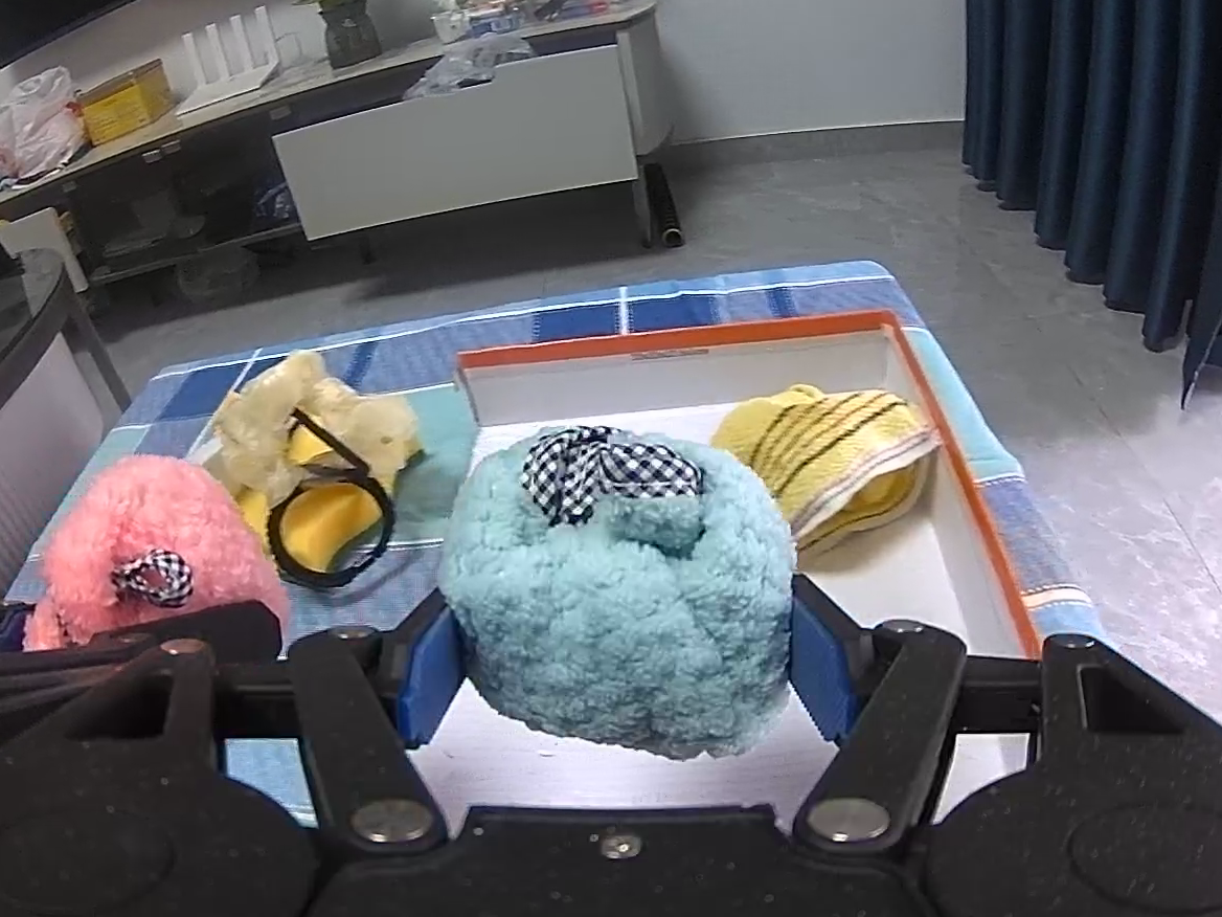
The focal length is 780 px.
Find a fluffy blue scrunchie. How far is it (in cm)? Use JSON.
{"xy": [615, 593], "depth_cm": 11.8}
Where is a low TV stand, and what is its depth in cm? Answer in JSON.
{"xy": [447, 132], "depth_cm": 121.5}
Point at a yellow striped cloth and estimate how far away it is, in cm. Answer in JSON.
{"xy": [837, 457], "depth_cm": 29.8}
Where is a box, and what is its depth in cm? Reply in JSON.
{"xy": [983, 511], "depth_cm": 26.9}
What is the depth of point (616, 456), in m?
0.13
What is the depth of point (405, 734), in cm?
9.2
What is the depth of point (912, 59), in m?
1.55
